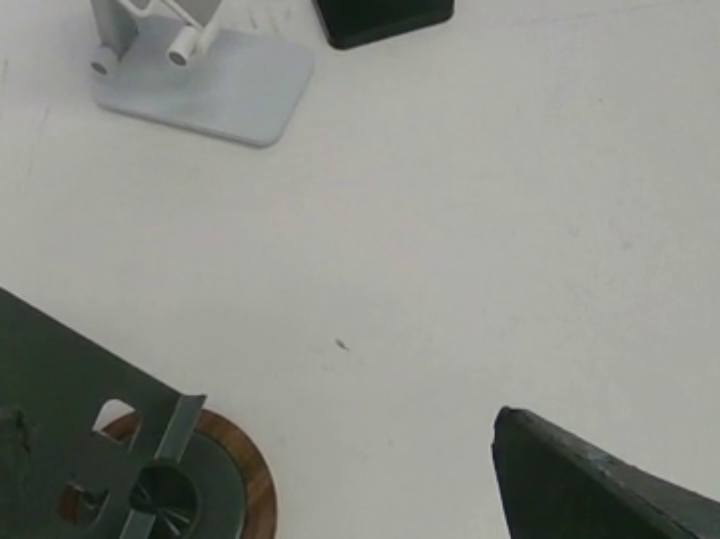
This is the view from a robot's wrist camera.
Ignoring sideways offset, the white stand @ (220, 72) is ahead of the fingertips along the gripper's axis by 30 cm.
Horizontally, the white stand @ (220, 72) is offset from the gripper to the left.
